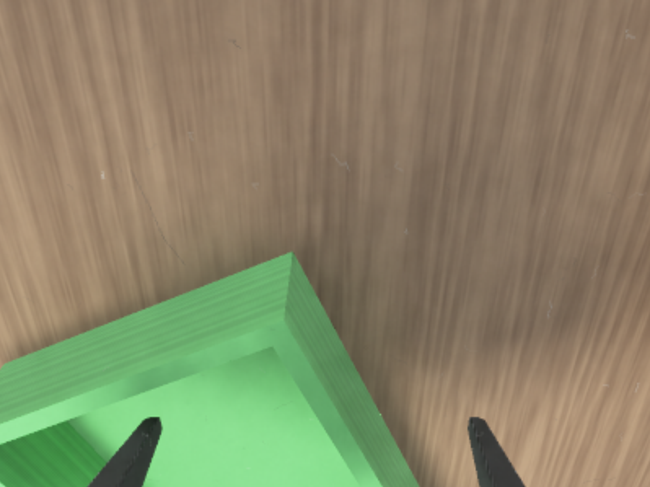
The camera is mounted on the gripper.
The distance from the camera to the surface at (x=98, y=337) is fourteen centimetres.
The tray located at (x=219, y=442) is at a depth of sixteen centimetres.
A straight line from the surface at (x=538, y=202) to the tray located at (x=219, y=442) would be eleven centimetres long.
